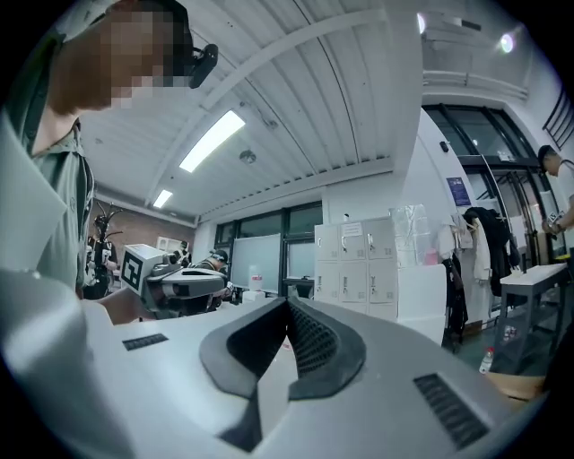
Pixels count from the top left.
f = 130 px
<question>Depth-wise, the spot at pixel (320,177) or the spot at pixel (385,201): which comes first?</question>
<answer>The nearer one is the spot at pixel (385,201).</answer>
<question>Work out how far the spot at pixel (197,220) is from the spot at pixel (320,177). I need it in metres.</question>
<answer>About 4.06 metres apart.</answer>
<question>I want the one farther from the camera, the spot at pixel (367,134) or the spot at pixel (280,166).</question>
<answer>Farther: the spot at pixel (280,166)</answer>
